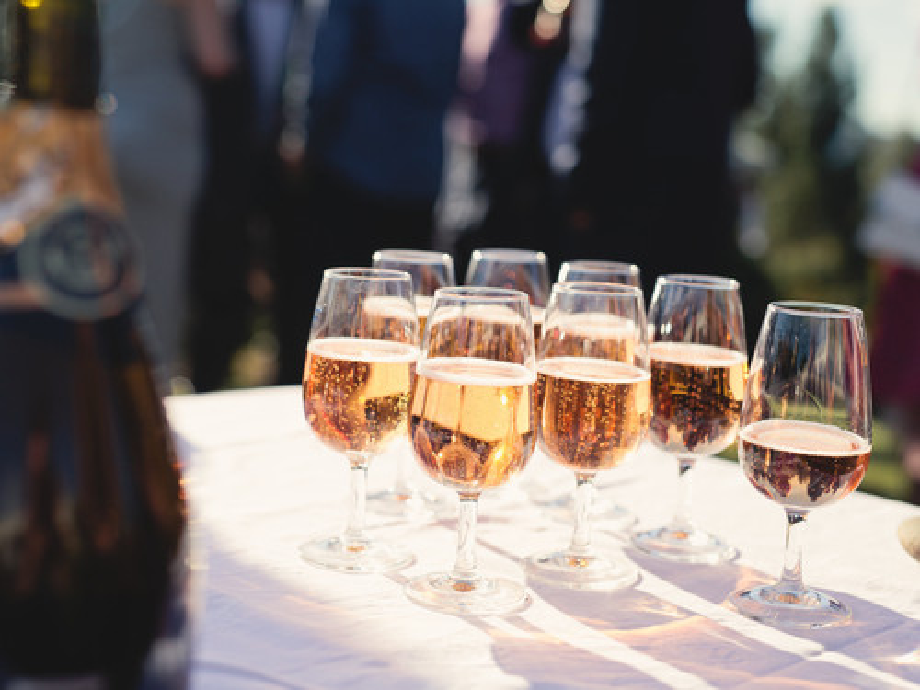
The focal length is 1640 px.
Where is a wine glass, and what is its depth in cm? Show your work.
Position in the image: (805, 442)
Endpoints: (790, 626), (816, 302)
Size in pixels = sqrt((816 - 790)^2 + (626 - 302)^2) = 325 px
Physical size ≈ 16.1 cm
Depth = focal length * physical size / size in pixels = 1640 * 16.1 / 325 = 81.2 cm
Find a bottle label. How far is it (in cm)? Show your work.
Position in the image: (80, 264)
Endpoints: (26, 234), (138, 293)
Size in pixels = sqrt((138 - 26)^2 + (293 - 234)^2) = 127 px
Physical size ≈ 4.7 cm
Depth = focal length * physical size / size in pixels = 1640 * 4.7 / 127 = 60.7 cm
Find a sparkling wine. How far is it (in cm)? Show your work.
Position in the image: (471, 422)
Endpoints: (468, 359), (477, 492)
Size in pixels = sqrt((477 - 468)^2 + (492 - 359)^2) = 133 px
Physical size ≈ 6.4 cm
Depth = focal length * physical size / size in pixels = 1640 * 6.4 / 133 = 78.9 cm
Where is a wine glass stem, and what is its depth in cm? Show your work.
Position in the image: (357, 503)
Endpoints: (354, 547), (359, 457)
Size in pixels = sqrt((359 - 354)^2 + (547 - 457)^2) = 90 px
Physical size ≈ 4.6 cm
Depth = focal length * physical size / size in pixels = 1640 * 4.6 / 90 = 83.8 cm
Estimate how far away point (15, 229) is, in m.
0.603
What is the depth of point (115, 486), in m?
0.628
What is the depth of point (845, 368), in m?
0.811
